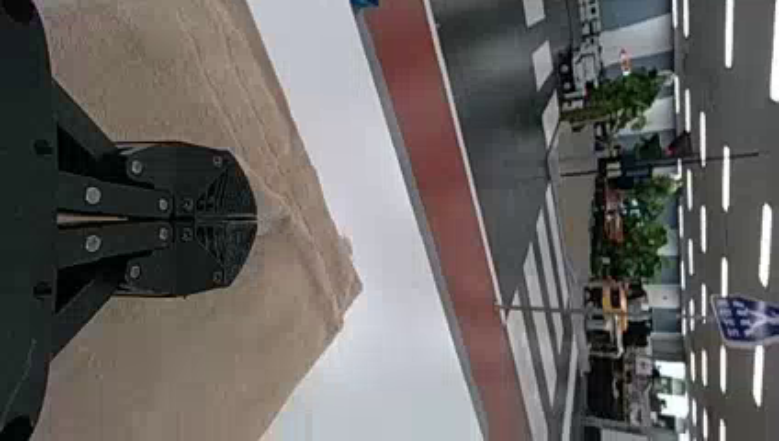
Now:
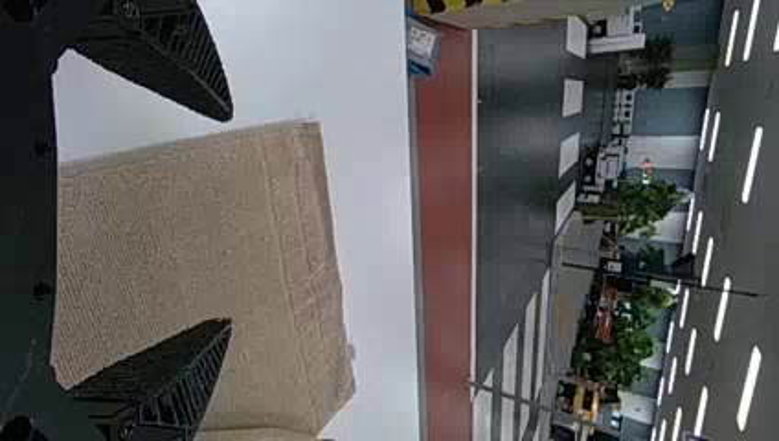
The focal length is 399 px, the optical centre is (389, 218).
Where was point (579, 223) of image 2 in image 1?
[569, 132]
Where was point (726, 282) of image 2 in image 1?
[725, 149]
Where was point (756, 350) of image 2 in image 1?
[766, 207]
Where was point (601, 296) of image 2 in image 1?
[607, 201]
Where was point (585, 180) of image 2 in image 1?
[565, 88]
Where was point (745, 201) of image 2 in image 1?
[728, 65]
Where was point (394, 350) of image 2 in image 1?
[395, 243]
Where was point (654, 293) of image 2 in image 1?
[658, 183]
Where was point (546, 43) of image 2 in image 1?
out of view
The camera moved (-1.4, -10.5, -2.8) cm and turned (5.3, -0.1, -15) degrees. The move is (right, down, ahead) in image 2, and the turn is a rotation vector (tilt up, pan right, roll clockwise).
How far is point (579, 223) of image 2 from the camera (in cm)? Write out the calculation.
In image 1: (569, 132)
Lens distortion: small
Corrected for the turn = (569, 132) rotated by (-5.3, 0.1, 15) degrees = (579, 218)
Shift in y = 218 - 223 = -5 px, too small to triangulate
Depth by eye ≈ 816.3 cm
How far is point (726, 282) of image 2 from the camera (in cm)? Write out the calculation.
In image 1: (725, 149)
Lens distortion: small
Corrected for the turn = (725, 149) rotated by (-5.3, 0.1, 15) degrees = (727, 275)
Shift in y = 275 - 282 = -7 px, too small to triangulate
Depth by eye ≈ 701.6 cm
